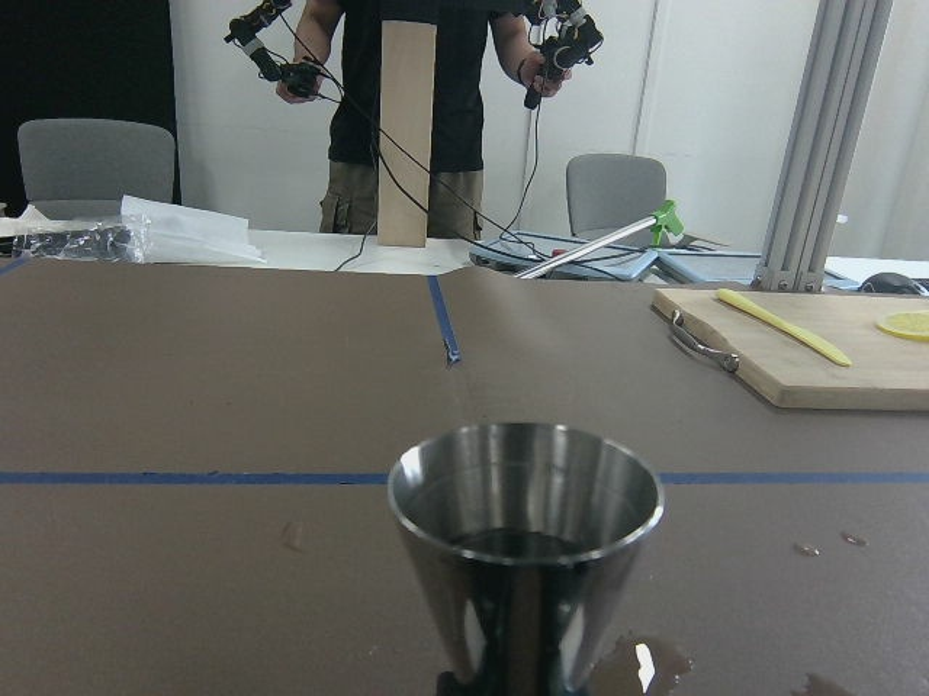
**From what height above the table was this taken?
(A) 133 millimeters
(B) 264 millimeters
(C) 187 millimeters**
C

